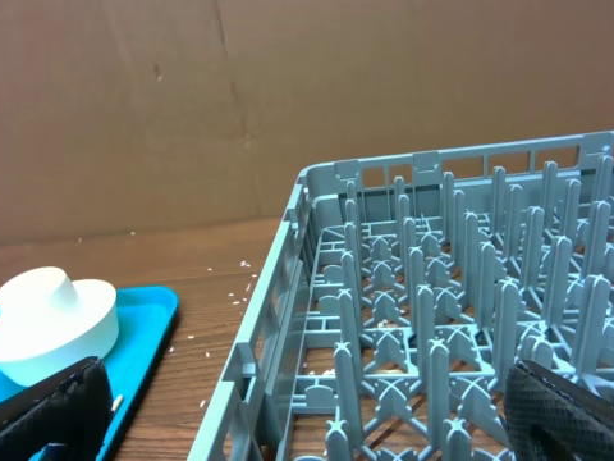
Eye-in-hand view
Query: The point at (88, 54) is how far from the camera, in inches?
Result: 21.9 in
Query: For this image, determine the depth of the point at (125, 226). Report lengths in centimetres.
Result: 68.2 cm
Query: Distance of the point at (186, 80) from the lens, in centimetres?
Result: 56.4 cm
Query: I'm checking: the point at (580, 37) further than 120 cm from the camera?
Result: no
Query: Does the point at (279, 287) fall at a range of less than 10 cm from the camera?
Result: no
